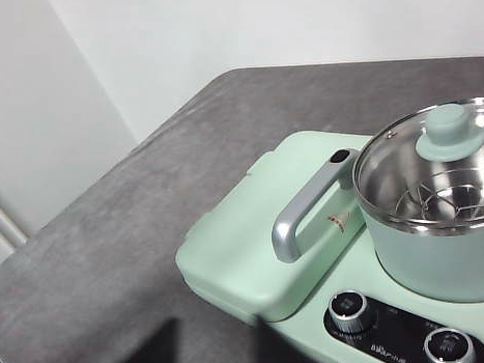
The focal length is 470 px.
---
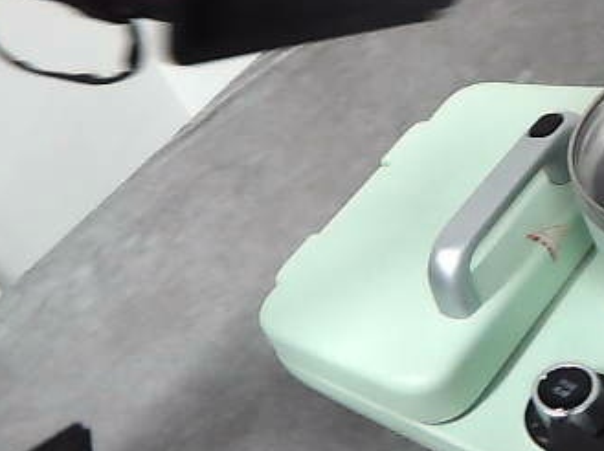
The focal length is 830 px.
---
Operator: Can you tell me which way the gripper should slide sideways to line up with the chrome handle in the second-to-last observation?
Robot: right
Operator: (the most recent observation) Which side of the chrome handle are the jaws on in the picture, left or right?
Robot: left
